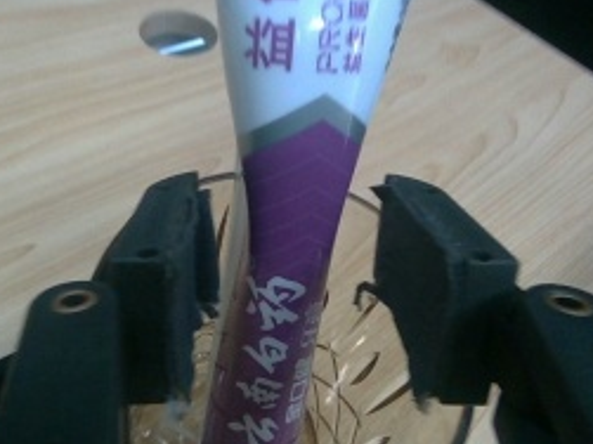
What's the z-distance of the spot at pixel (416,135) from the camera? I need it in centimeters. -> The estimated depth of the spot at pixel (416,135) from the camera is 30.5 centimeters.
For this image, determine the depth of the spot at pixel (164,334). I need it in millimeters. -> Looking through the camera, the spot at pixel (164,334) is about 75 millimeters away.
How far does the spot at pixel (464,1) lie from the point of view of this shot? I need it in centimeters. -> The distance between the lens and the spot at pixel (464,1) is 41.7 centimeters.
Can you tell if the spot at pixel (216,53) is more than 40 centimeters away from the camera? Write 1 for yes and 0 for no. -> 0
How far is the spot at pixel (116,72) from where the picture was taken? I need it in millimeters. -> The spot at pixel (116,72) lies at roughly 279 millimeters from the camera.
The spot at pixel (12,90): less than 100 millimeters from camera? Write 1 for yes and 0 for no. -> 0
